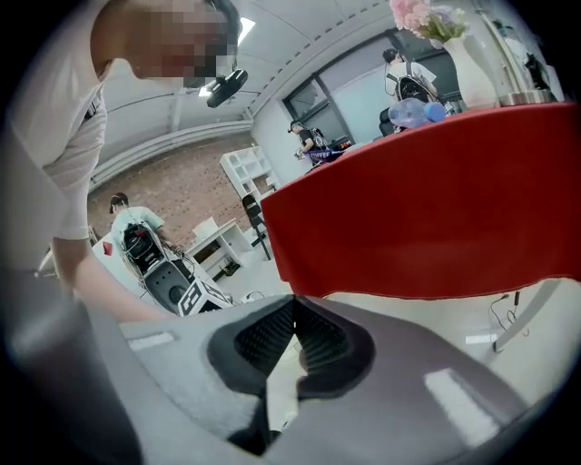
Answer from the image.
<question>depth of pixel (184, 226)
Measure in m. Roughly is fine.</question>
<answer>2.0 m</answer>
<question>Give me the depth of pixel (196, 142). Measure in m. Roughly is fine.</question>
<answer>2.2 m</answer>
<question>What depth does the camera see pixel (260, 258) at? Measure in m. Roughly is fine.</question>
<answer>2.1 m</answer>
<question>How far is pixel (172, 181) from pixel (184, 226)? Measure in m. Roughly is fine.</question>
<answer>0.8 m</answer>
<question>What's the distance from my viewpoint to pixel (200, 217)? Measure in m. Roughly is fine.</question>
<answer>2.2 m</answer>
<question>Pixel (172, 181) or pixel (320, 221), farther from camera?</question>
<answer>pixel (172, 181)</answer>
<question>What depth would a depth sensor at the camera report for pixel (219, 209)? Measure in m. Roughly is fine.</question>
<answer>2.5 m</answer>
<question>How far from pixel (219, 209) is pixel (260, 258)? Measure in m. Roughly is fine.</question>
<answer>1.3 m</answer>
